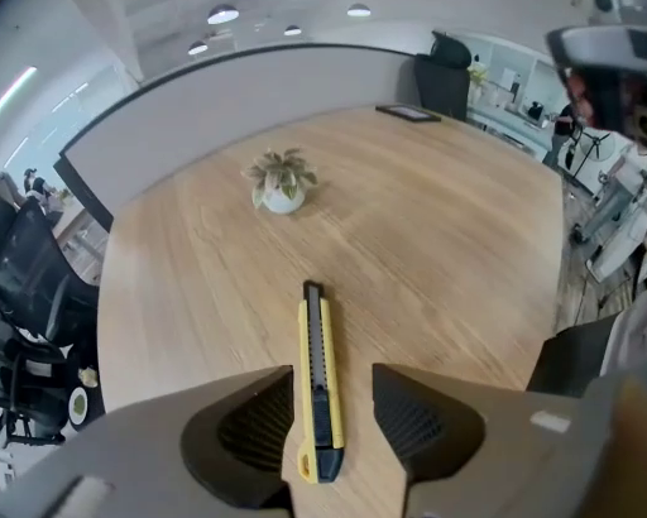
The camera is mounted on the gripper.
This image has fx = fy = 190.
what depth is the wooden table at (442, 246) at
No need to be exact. approximately 0.21m
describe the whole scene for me An open gripper is over a light wood tabletop with a yellow and black box cutter between its jaws. A small potted plant and a flat dark-framed item sit farther back, near a pale divider. Around the table is an office or lab space with black chairs, ceiling lights and some equipment.
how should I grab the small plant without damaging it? Gently by the white pot, not the leaves.
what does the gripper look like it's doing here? It seems to be lining up to pick up the yellow and black box cutter from the table.
